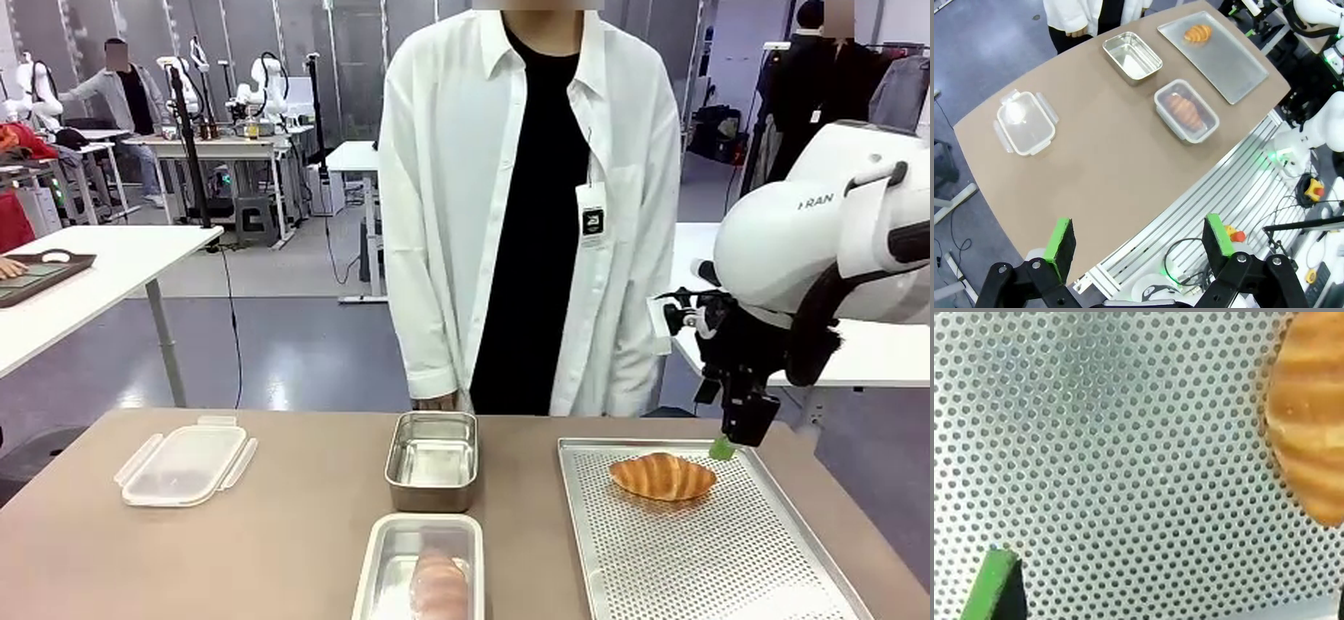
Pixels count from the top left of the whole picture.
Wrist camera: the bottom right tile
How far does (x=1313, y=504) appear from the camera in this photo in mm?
312

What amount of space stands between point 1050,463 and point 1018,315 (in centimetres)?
8.4

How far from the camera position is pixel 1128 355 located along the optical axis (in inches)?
12.01

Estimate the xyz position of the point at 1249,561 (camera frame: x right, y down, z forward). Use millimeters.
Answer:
(69, 61, 353)

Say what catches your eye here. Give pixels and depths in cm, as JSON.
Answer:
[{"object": "tray", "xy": [1041, 378], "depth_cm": 30.4}, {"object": "croissant", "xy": [1330, 398], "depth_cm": 27.7}]

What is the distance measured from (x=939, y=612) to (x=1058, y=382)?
0.553 ft

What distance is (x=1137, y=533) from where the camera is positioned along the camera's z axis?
339 millimetres

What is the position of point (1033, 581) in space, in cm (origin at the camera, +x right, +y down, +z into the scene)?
(-6.5, 7.2, 34.2)

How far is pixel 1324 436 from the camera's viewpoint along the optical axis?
0.283 m

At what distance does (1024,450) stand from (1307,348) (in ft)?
0.540

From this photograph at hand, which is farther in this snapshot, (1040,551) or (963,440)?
(1040,551)

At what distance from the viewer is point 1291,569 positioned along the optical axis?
35.9 cm

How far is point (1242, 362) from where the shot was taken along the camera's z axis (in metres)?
0.316

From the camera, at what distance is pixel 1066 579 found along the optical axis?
0.347 m

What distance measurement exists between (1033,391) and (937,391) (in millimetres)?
54

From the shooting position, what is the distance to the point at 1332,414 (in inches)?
10.96

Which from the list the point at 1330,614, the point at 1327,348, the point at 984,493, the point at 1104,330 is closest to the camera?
the point at 1327,348

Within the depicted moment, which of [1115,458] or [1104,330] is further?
[1115,458]
